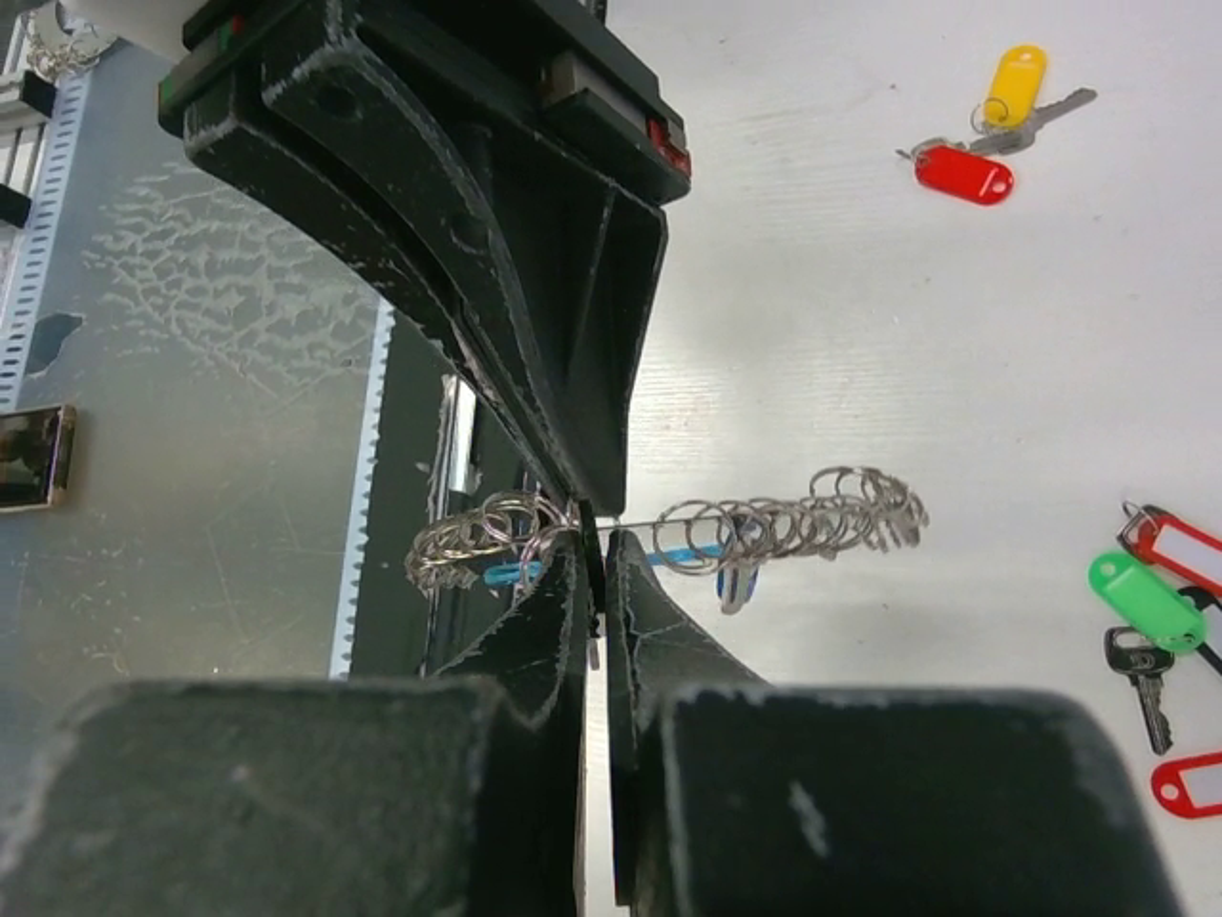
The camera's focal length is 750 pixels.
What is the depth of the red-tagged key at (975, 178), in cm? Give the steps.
Real size ~ 4.8 cm
Edges: (918, 160), (1010, 190)
Size in pixels = sqrt((1010 - 918)**2 + (190 - 160)**2) = 97 px
Depth = focal length * real size / size in pixels = 750 * 4.8 / 97 = 37.1 cm
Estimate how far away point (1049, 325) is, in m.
0.356
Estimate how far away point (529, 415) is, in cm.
17.3
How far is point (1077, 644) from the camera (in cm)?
32.7
